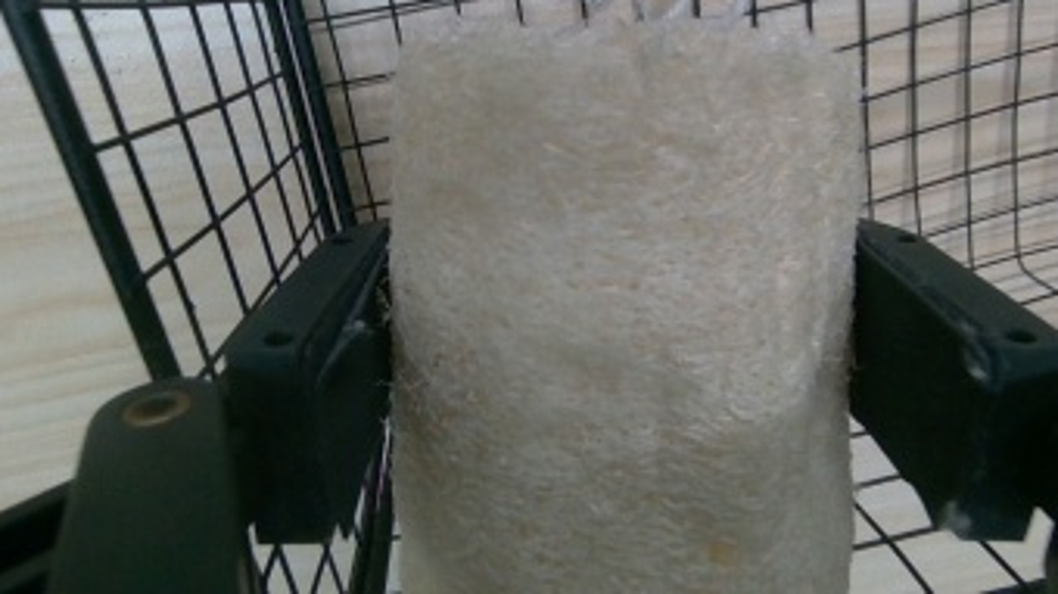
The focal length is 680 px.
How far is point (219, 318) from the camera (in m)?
0.153
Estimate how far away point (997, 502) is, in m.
0.069
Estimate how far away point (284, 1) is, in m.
0.132
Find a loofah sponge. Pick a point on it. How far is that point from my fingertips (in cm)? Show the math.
Where the fingertips would meet: pixel (608, 266), depth: about 11.4 cm
Loofah sponge: pixel (627, 197), depth: about 7.1 cm
Forward = object depth - fingertip depth = 7.1 - 11.4 = -4.3 cm
Right of the fingertips: about -0.2 cm
Down from the fingertips: about -1.0 cm
Total distance = sqrt(forward^2 + right^2 + down^2) = sqrt((-4.3)^2 + (-0.2)^2 + (-1.0)^2) = 4.4 cm
